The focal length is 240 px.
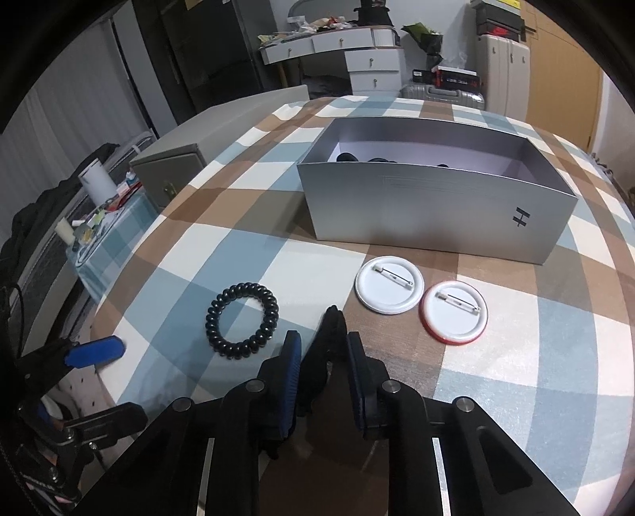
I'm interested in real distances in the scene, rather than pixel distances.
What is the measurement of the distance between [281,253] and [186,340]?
95 mm

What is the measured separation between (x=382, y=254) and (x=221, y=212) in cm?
17.3

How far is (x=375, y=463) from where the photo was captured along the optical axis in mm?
88

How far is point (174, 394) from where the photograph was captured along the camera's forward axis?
123 millimetres

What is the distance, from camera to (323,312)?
0.474 ft

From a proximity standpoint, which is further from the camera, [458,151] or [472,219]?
[458,151]

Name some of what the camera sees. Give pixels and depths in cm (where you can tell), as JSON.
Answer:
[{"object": "open silver box", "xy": [428, 210], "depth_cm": 13.3}, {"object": "black spiral hair tie", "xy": [242, 319]}]

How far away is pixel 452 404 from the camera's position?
0.217ft

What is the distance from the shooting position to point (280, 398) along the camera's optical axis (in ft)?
0.242

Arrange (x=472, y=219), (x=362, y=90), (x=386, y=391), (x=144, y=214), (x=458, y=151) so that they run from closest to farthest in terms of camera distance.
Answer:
(x=386, y=391), (x=472, y=219), (x=458, y=151), (x=144, y=214), (x=362, y=90)

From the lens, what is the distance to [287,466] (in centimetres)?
9.3

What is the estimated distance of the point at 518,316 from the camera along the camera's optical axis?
0.375ft

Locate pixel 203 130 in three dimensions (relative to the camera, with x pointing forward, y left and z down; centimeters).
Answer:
(36.6, 22.9, -27.6)

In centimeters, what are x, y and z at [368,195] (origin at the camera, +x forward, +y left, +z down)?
(13.7, -2.6, -4.7)

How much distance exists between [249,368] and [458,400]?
0.110m

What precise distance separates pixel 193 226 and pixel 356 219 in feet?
0.591

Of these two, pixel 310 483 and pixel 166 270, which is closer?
pixel 310 483

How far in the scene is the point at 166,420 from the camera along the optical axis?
55mm
